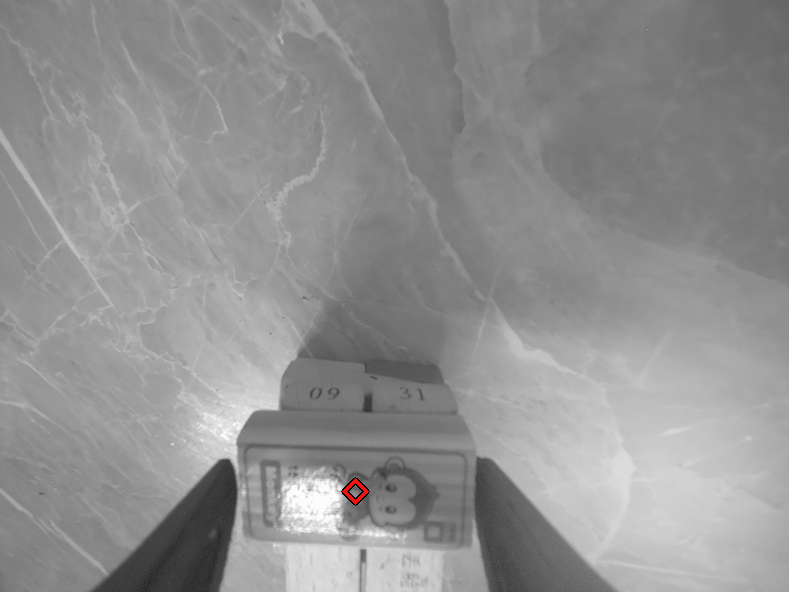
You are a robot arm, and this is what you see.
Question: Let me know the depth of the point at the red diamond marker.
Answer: 8.4 cm.

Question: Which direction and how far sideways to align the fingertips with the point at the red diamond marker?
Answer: 0.1 cm right.

